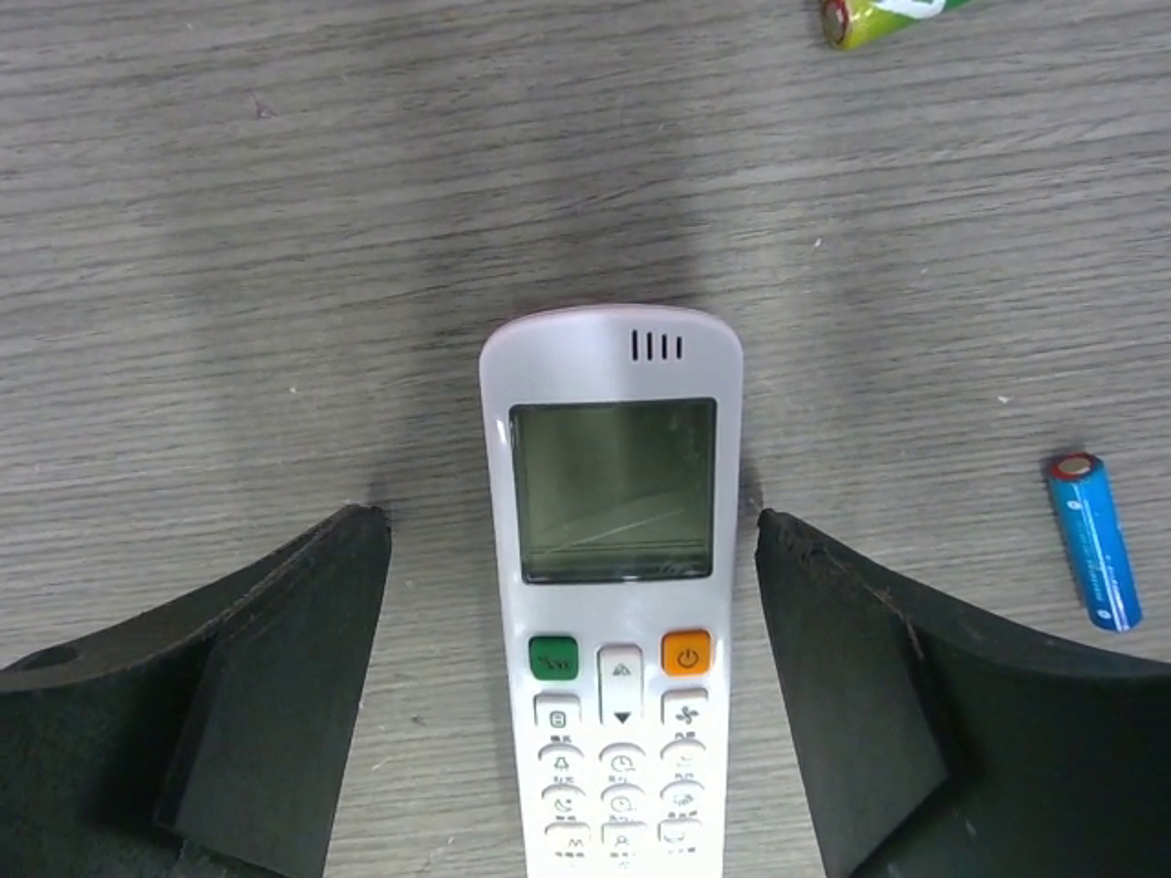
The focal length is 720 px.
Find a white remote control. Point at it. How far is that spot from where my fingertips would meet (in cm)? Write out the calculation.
Where the fingertips would meet: pixel (571, 531), depth ≈ 14.9 cm
White remote control: pixel (615, 401), depth ≈ 12.5 cm
Ahead = object depth − fingertip depth = 12.5 − 14.9 = -2.4 cm
Right of the fingertips ≈ 0.8 cm
Down from the fingertips ≈ -2.5 cm
Straight-line distance = √(ahead² + right² + down²) = √((-2.4)² + 0.8² + (-2.5)²) = 3.6 cm
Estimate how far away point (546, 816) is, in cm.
15.8
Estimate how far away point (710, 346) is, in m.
0.122
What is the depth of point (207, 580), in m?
0.157
